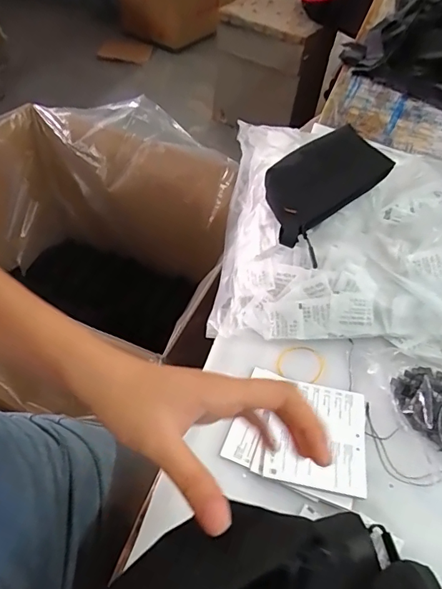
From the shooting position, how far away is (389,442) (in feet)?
1.408

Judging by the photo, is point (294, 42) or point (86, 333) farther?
point (294, 42)

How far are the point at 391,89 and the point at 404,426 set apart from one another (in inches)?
29.64

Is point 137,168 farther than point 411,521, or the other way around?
point 137,168

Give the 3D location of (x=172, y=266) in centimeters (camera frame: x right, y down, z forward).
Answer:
(-12.8, -7.4, 120.3)

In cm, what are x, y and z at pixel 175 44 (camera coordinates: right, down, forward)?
(-25.7, -142.4, 259.7)

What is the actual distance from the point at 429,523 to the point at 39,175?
1147 millimetres

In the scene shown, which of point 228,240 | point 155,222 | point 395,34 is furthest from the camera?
point 155,222

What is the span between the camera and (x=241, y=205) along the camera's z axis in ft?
1.985

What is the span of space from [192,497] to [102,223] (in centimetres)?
104.2

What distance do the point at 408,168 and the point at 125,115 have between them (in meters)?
0.627

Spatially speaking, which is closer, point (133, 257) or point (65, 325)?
point (65, 325)

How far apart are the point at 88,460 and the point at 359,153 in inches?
18.87

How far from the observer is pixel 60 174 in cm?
113.6

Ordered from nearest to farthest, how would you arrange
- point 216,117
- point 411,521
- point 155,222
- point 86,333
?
point 86,333, point 411,521, point 155,222, point 216,117

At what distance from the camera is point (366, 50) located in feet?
3.207

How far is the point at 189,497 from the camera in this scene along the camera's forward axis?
0.229 m

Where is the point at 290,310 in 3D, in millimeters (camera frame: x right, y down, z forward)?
(73, 16, 478)

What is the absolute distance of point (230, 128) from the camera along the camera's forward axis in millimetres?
2222

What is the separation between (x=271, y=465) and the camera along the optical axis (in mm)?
397

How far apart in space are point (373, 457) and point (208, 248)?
0.735 m

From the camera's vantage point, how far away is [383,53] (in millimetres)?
921

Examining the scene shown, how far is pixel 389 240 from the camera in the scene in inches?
20.04
